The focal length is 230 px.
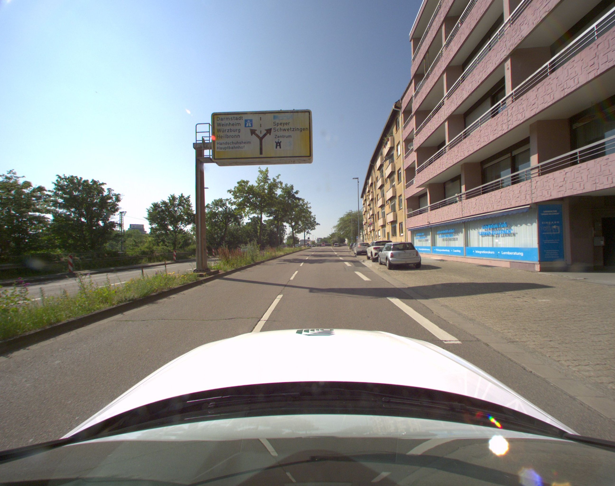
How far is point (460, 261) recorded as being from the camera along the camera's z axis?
13600mm

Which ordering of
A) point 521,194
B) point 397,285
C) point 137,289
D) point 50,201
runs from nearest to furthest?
1. point 137,289
2. point 397,285
3. point 521,194
4. point 50,201

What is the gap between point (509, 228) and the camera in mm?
10232

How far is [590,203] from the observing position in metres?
8.61

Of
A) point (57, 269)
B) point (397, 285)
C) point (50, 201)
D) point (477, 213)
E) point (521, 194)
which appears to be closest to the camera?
point (397, 285)

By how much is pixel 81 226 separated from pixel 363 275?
95.3ft

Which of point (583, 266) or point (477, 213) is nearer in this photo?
point (583, 266)

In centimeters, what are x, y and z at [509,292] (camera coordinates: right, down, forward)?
(519, 133, 605)

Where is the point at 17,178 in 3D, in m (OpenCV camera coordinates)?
(-19.71, -4.16, 15.42)

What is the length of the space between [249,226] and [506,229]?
60576 mm

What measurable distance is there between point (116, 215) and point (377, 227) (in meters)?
33.3

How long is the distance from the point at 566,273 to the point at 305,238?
56.7m

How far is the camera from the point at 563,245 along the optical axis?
8606mm

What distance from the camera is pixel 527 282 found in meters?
6.89

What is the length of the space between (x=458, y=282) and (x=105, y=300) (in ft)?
33.9

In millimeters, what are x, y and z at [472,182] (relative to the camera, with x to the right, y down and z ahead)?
(9034, -3264, 12943)

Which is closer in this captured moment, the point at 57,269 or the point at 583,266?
the point at 583,266

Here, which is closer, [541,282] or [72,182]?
[541,282]

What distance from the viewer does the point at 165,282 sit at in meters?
7.36

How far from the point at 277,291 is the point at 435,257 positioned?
540 inches

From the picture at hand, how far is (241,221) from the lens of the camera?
158ft

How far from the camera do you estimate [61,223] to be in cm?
2126

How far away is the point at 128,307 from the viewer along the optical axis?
548 cm
